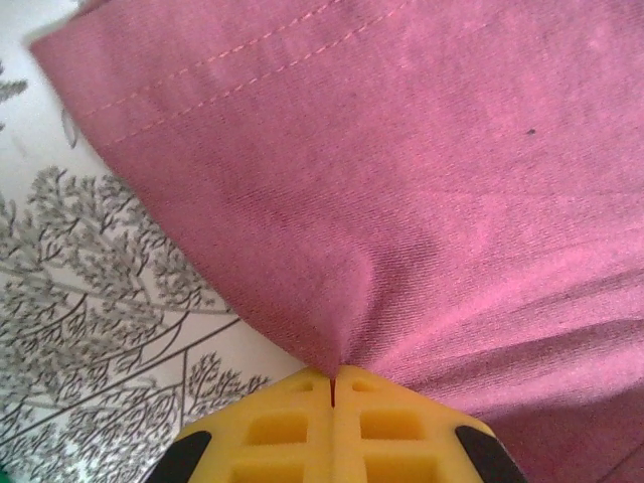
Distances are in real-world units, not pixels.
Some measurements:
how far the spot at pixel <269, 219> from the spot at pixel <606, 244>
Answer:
They're about 7.9 centimeters apart.
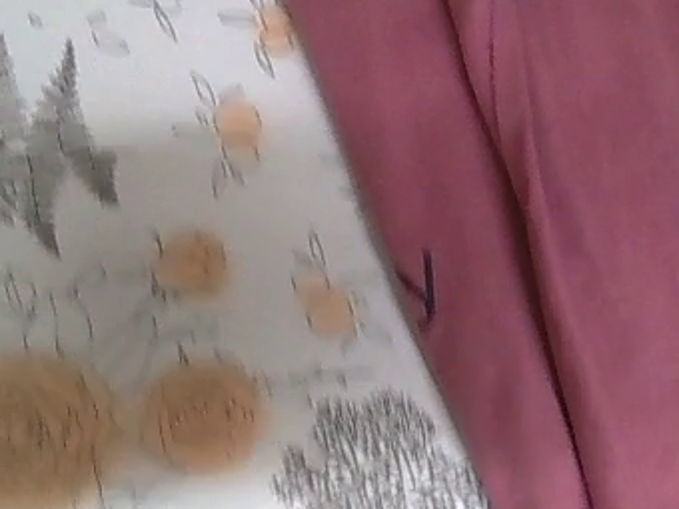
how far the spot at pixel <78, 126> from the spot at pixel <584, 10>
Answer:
They're about 15.8 centimeters apart.
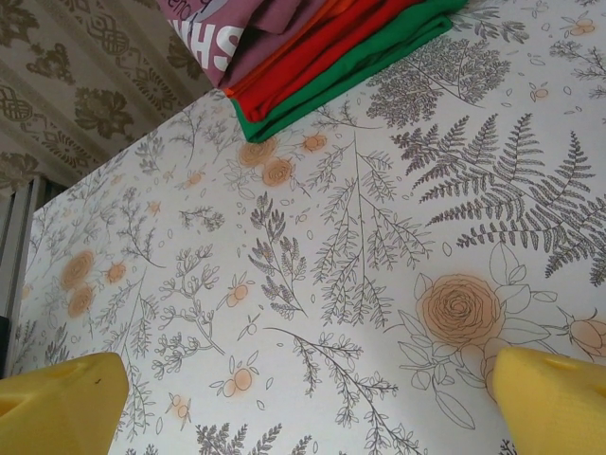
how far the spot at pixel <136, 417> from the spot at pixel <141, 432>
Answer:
They're about 1.1 centimeters apart.
